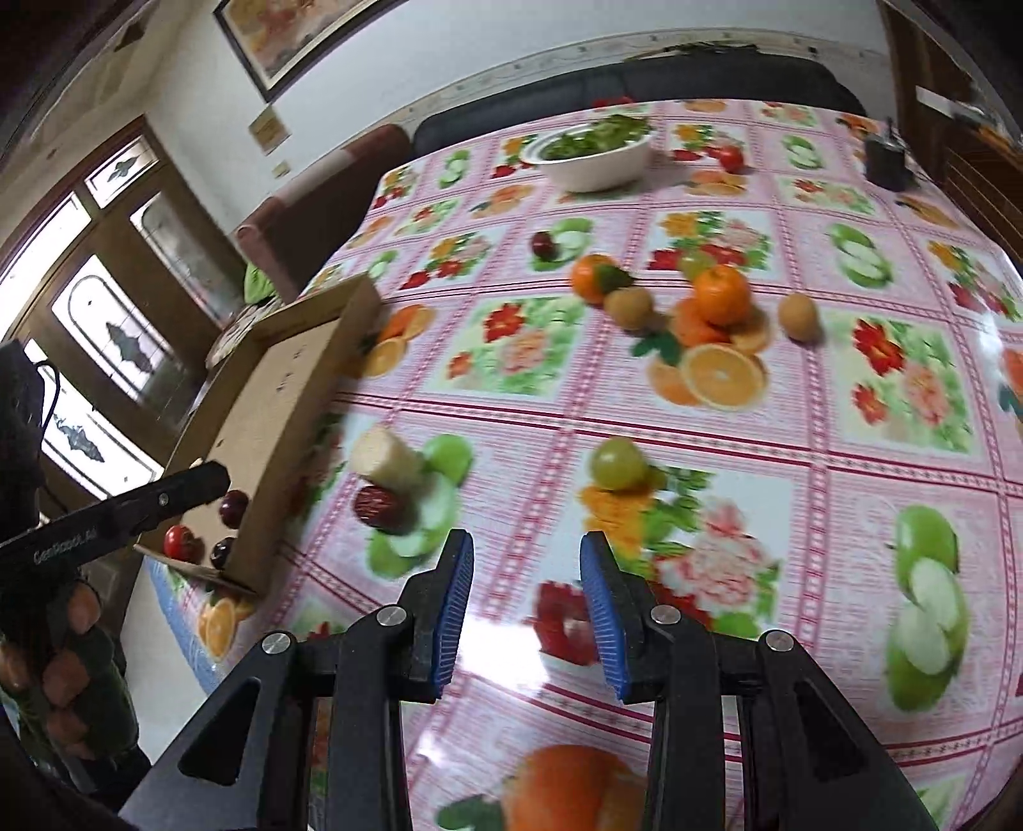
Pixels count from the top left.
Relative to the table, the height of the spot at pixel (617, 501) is 0.0 cm.
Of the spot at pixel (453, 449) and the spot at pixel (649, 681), the spot at pixel (453, 449) is lower.
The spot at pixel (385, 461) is 2.8 cm above the table.
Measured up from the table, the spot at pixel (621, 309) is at 1.7 cm.
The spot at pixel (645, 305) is 1.8 cm above the table.
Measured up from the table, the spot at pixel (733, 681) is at 6.6 cm.
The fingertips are 3.3 cm off the table.
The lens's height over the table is 15.1 cm.
